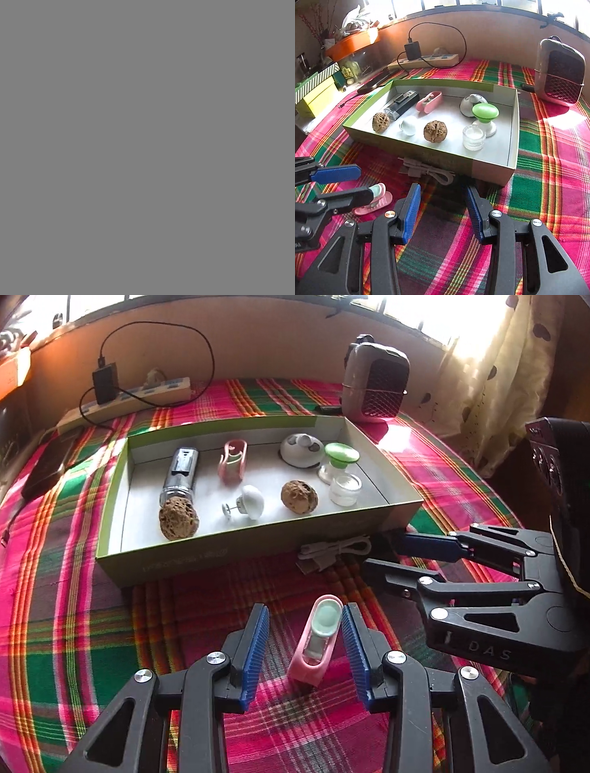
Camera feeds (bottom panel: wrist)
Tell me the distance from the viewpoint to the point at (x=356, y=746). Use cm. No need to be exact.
Estimated at 10 centimeters.
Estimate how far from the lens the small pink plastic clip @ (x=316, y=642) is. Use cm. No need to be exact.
The small pink plastic clip @ (x=316, y=642) sits about 11 centimeters away.
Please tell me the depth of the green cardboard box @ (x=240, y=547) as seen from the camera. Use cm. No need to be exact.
Maybe 15 centimeters.
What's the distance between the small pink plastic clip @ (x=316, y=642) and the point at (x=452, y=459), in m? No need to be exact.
The distance is about 0.40 meters.
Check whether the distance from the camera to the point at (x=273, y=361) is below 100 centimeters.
Yes
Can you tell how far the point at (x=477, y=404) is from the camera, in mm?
Maybe 525 millimeters.
